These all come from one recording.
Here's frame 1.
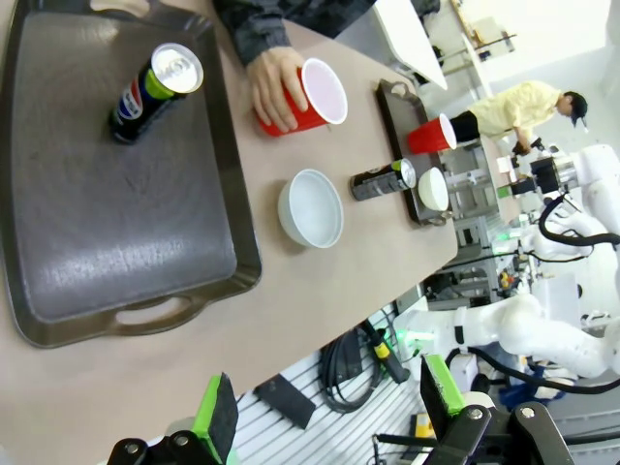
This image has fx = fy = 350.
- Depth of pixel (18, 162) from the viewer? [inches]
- 9.7 inches.
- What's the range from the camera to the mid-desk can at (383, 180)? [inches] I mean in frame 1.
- 22.9 inches.
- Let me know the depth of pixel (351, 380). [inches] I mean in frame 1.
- 31.3 inches.
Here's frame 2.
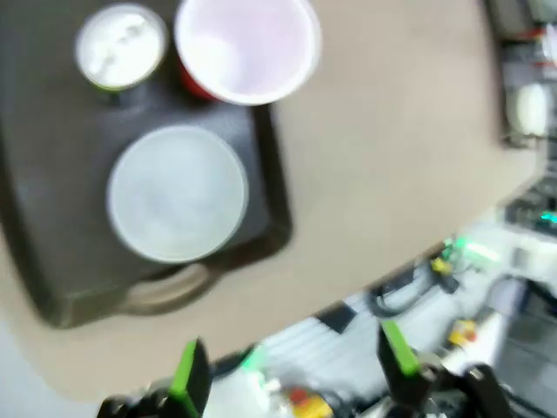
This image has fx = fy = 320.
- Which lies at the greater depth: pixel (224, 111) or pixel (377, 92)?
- Pixel (377, 92).
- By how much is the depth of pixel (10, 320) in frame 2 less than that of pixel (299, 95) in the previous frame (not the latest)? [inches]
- 7.6 inches.
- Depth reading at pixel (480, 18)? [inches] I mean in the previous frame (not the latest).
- 166.8 inches.
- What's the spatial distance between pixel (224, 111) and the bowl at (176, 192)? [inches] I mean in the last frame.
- 3.7 inches.
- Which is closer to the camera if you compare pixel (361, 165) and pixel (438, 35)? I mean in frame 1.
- Pixel (361, 165).
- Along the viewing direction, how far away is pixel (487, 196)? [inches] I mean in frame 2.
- 21.9 inches.
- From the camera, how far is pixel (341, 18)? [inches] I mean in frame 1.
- 26.2 inches.
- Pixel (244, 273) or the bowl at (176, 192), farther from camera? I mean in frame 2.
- Pixel (244, 273).
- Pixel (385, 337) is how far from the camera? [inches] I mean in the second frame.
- 5.1 inches.
